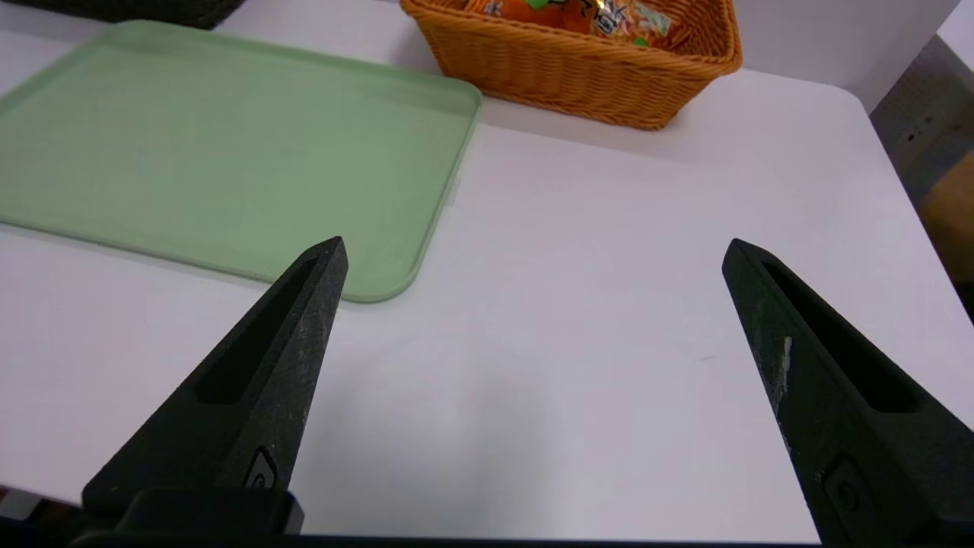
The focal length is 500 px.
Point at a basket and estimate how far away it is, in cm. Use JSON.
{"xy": [556, 69], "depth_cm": 42.4}
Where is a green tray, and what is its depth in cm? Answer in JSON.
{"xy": [208, 149], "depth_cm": 39.6}
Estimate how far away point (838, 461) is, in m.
0.07
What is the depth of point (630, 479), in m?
0.27
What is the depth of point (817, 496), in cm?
8.1
